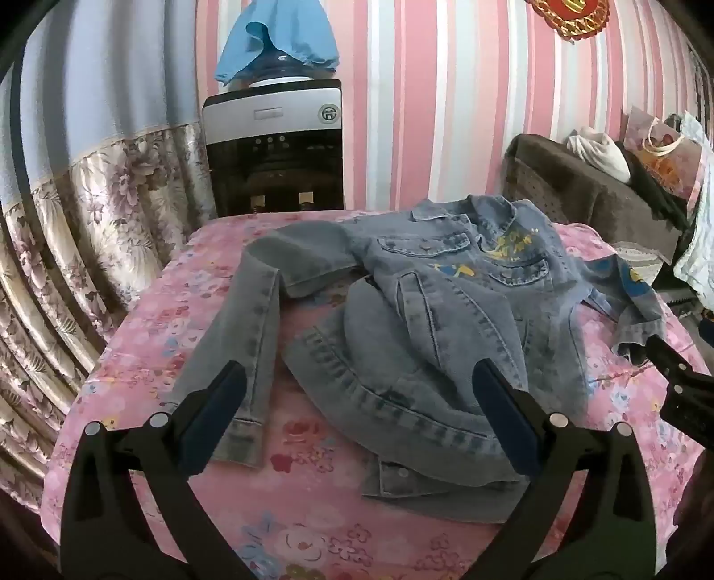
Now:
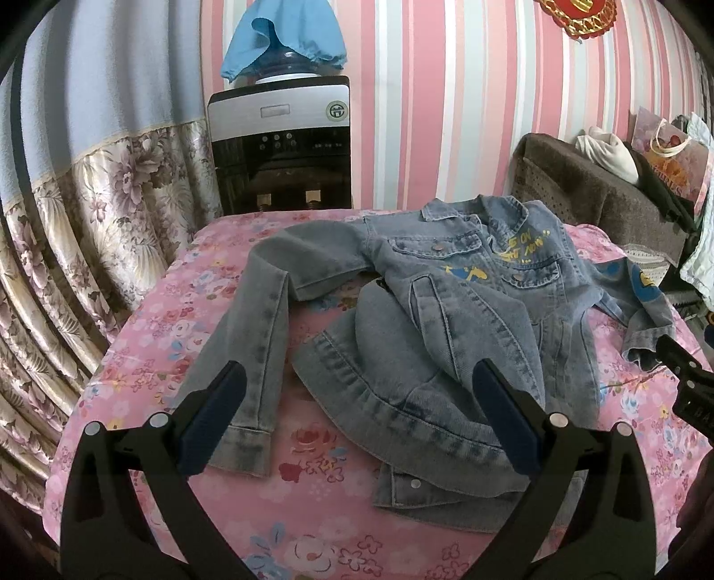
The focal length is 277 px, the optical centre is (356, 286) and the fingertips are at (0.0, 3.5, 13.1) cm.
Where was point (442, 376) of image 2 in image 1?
[427, 368]
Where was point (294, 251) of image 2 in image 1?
[285, 251]
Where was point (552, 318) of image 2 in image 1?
[539, 313]
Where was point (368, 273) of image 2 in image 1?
[357, 271]
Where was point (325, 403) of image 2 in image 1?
[315, 395]
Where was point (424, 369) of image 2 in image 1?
[409, 360]
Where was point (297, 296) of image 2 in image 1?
[289, 293]
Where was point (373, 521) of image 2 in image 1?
[361, 511]
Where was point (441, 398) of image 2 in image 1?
[425, 388]
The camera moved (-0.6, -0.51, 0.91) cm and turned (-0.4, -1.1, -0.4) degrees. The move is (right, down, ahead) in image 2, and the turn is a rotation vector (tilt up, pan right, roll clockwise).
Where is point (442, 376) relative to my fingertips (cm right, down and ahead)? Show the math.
Match in image 1: (427, 368)
Lens distortion: too large to triangulate
Depth ≈ 18.2 cm
Right of the camera ≈ 6.1 cm
Down from the camera ≈ 6.4 cm
From the fingertips = (right, down, depth) − fingertips = (6.1, 6.4, 18.2) − (0.0, 3.5, 13.1) = (6.1, 2.9, 5.1) cm
Between the fingers? no
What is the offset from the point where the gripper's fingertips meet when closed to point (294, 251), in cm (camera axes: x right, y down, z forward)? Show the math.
Match in image 1: (285, 251)
Lens distortion: small
With the camera's turn undone = (285, 251) rotated by (0.4, 1.1, 0.4) degrees = (291, 249)
Disparity in x = 291 − 294 = -3 px, too small to triangulate
Depth ≈ 30.9 cm
Right of the camera ≈ -7.1 cm
Down from the camera ≈ -3.9 cm
From the fingertips = (right, down, depth) − fingertips = (-7.1, -3.9, 30.9) − (0.0, 3.5, 13.1) = (-7.1, -7.4, 17.8) cm
Between the fingers? no
